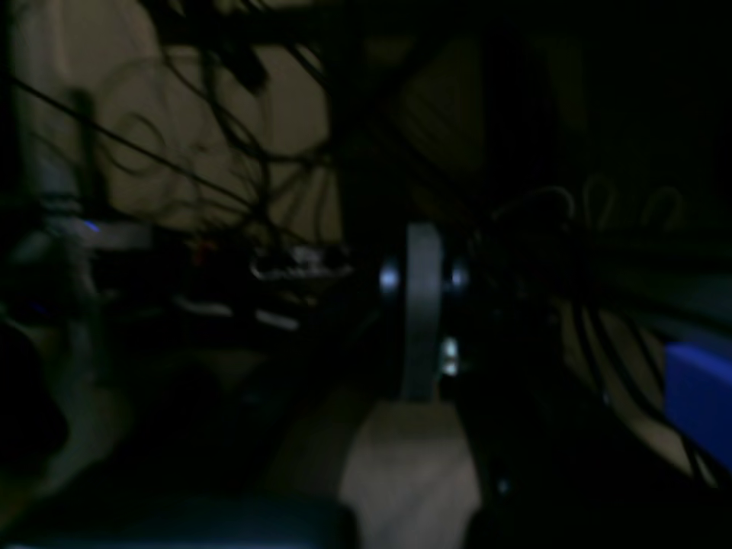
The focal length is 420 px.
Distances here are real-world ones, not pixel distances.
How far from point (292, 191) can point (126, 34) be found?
1.541ft

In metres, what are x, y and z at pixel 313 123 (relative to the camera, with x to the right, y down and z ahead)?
(-0.101, -0.303, 0.851)

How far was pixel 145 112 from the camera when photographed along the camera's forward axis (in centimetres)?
92.4

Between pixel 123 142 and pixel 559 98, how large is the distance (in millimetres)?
892

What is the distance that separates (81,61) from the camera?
0.939 meters

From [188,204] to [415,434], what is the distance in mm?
712

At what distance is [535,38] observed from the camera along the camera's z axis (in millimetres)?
722

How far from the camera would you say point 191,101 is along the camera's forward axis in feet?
2.951

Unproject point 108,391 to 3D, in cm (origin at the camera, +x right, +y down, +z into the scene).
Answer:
(-59.5, 27.5, 103.7)

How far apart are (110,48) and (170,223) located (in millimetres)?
377

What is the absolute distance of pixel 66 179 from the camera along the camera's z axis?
0.970m

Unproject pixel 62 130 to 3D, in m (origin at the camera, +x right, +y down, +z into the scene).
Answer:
(-0.644, -0.307, 0.963)

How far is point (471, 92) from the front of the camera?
76.5cm

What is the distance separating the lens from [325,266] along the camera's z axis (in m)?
0.852

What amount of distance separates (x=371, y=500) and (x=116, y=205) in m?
0.880

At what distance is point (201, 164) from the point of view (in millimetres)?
912

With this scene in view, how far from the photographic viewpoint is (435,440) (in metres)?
0.942

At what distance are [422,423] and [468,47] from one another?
792mm
